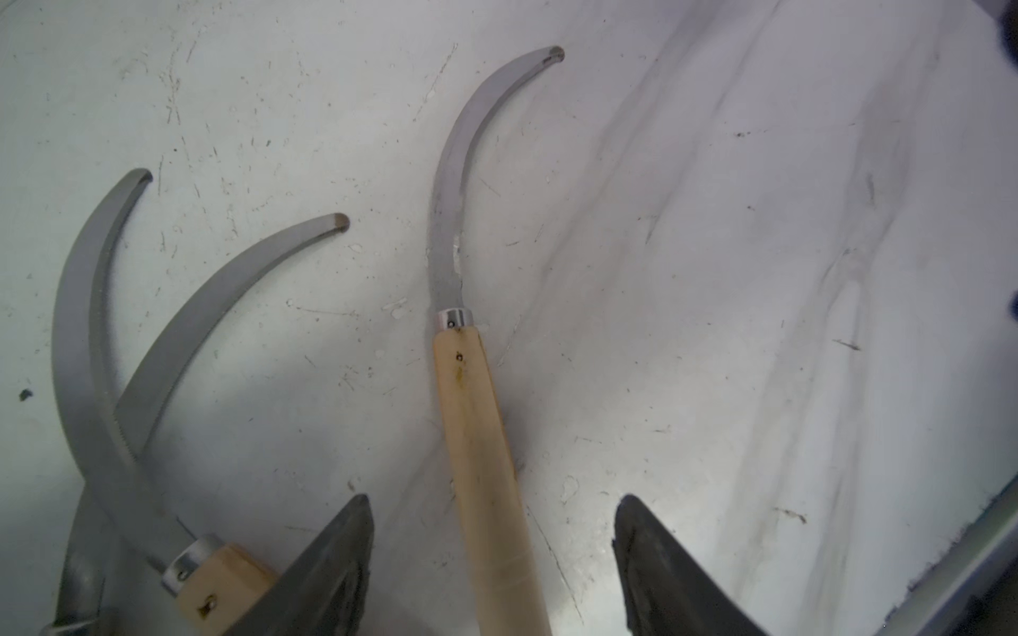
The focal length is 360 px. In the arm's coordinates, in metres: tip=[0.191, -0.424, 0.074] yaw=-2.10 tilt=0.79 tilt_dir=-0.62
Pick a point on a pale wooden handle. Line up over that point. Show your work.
Pale wooden handle: at (473, 430)
Going straight down, the gripper lands at: (493, 496)
Error right in the image ≈ -0.008 m
Error up in the image ≈ 0.021 m
Image right, in the arm's axes = (cos(yaw), sin(yaw)) = (cos(-2.10), sin(-2.10)) = (-0.505, -0.863)
Image up, in the arm's axes = (-sin(yaw), cos(yaw)) = (0.863, -0.505)
Move = error right × image right + error up × image up = -0.008 × (-0.505, -0.863) + 0.021 × (0.863, -0.505) = (0.022, -0.004) m
Goal = tip + move = (0.191, -0.424) + (0.022, -0.004) = (0.213, -0.428) m
Distance to move = √(0.022² + (-0.004)²) = 0.022 m
Lined up to begin with (within 0.02 m)? 0.022 ≥ 0.02, so no
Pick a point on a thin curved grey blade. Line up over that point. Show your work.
Thin curved grey blade: at (449, 181)
Going straight down, the gripper lands at: (493, 496)
Error right in the image ≈ -0.021 m
Error up in the image ≈ 0.133 m
Image right, in the arm's axes = (cos(yaw), sin(yaw)) = (cos(-2.10), sin(-2.10)) = (-0.505, -0.863)
Image up, in the arm's axes = (-sin(yaw), cos(yaw)) = (0.863, -0.505)
Move = error right × image right + error up × image up = -0.021 × (-0.505, -0.863) + 0.133 × (0.863, -0.505) = (0.125, -0.049) m
Goal = tip + move = (0.191, -0.424) + (0.125, -0.049) = (0.316, -0.473) m
Distance to move = √(0.125² + (-0.049)²) = 0.134 m
Lined up to begin with (within 0.02 m)? 0.134 ≥ 0.02, so no
